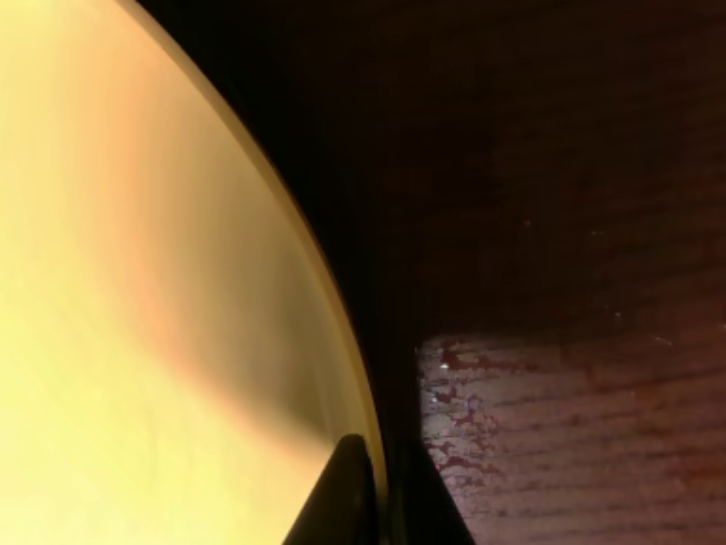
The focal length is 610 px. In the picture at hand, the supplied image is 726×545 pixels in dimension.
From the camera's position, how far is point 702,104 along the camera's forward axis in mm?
84

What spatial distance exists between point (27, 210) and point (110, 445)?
0.041m

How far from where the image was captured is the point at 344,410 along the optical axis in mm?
91

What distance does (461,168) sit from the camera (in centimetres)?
9.2

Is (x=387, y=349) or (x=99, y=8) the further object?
(x=387, y=349)

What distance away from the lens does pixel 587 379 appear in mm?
99

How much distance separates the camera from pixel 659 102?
0.085 metres

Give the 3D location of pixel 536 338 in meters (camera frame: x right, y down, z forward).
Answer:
(0.028, 0.011, 0.098)

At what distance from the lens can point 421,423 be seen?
0.106 metres

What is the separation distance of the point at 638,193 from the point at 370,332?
0.153ft

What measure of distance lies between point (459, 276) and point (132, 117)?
5.3 cm

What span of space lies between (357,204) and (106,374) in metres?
0.048

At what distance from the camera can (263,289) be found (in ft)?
0.289

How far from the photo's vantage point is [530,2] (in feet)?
0.277

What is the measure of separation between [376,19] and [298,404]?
0.058m

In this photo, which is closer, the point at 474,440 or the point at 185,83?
the point at 185,83

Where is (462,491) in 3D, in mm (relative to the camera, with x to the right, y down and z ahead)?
(18, 39, 109)

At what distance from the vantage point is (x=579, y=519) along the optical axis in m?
0.106

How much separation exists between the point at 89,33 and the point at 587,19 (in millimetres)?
68

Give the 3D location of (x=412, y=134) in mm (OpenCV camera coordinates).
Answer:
(7, -21, 92)
